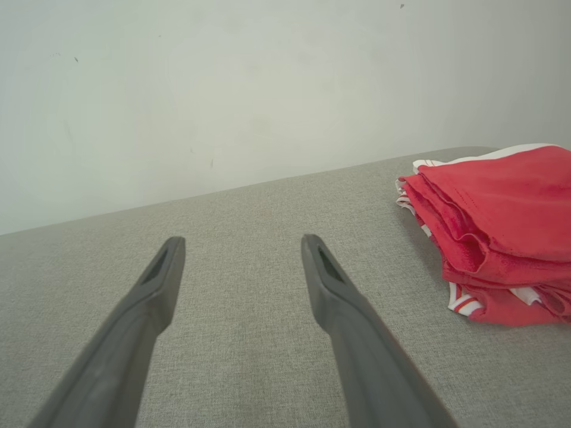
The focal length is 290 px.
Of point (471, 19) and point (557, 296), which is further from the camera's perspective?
point (471, 19)

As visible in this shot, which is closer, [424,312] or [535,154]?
[424,312]

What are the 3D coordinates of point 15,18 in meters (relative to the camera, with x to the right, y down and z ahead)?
(-0.476, -0.350, 0.466)

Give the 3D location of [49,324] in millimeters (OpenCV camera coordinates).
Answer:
(-226, 105, 244)

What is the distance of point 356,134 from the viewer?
61.1 centimetres

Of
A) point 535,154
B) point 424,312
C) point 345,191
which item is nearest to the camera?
point 424,312

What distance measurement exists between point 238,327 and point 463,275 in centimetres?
16.8

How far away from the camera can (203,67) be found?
0.533 meters

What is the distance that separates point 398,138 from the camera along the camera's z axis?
62.2 cm

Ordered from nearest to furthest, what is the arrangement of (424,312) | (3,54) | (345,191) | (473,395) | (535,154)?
1. (473,395)
2. (424,312)
3. (535,154)
4. (345,191)
5. (3,54)

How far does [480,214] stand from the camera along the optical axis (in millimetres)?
219

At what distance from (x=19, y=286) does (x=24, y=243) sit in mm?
145

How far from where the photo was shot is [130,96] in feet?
1.784

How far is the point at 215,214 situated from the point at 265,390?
0.253 meters

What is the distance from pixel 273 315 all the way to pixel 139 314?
172 mm

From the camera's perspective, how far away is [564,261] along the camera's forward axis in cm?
19.2

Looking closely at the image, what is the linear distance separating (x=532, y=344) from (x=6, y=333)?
17.18 inches

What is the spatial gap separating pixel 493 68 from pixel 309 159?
362 mm

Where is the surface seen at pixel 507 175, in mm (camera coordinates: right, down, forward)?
(181, -31, 256)

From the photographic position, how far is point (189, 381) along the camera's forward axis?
0.625 feet

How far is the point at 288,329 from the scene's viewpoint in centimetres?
21.9

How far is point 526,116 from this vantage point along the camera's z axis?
2.023 feet
